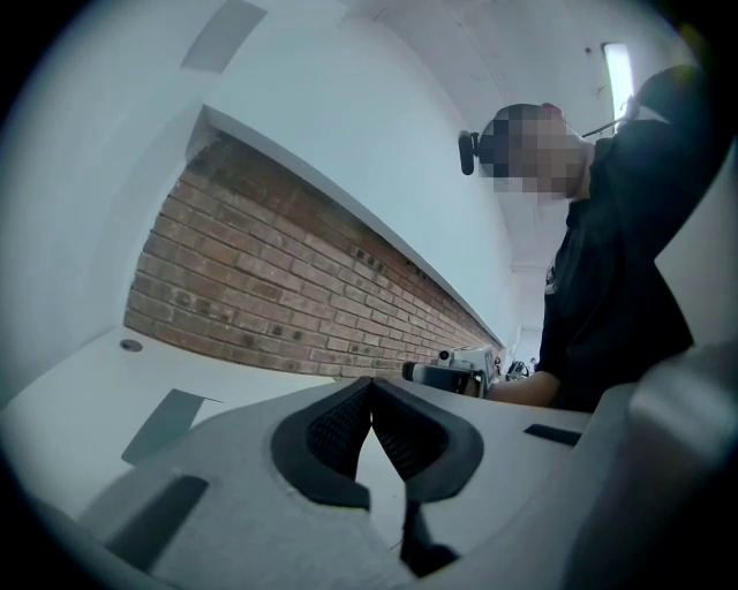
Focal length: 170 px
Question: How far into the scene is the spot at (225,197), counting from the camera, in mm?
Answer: About 426 mm

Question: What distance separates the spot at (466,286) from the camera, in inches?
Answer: About 49.2 in

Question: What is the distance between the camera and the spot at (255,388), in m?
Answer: About 0.415 m

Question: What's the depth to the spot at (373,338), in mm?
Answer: About 870 mm

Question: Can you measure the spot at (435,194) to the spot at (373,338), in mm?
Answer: About 868 mm

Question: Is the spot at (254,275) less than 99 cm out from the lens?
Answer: Yes

